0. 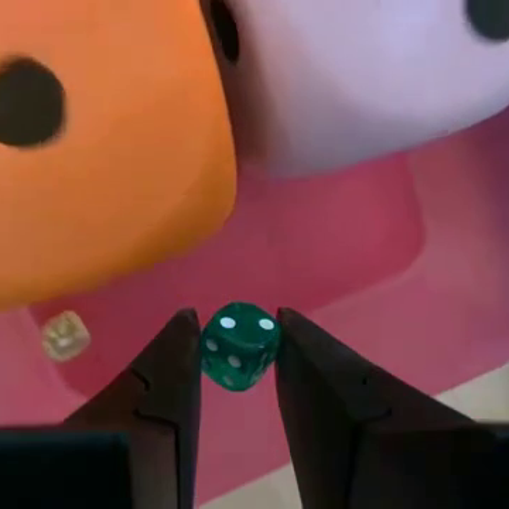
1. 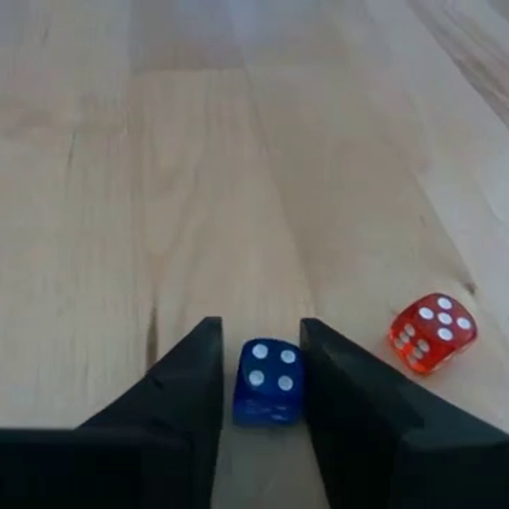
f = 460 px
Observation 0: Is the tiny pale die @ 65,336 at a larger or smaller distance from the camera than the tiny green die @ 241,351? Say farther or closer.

farther

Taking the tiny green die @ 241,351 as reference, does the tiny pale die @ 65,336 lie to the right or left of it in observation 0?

left

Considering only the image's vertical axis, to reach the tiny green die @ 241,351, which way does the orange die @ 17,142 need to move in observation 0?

down

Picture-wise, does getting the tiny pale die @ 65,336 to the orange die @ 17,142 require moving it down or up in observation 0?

up

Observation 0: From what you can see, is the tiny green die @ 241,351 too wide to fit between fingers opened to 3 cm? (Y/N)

N

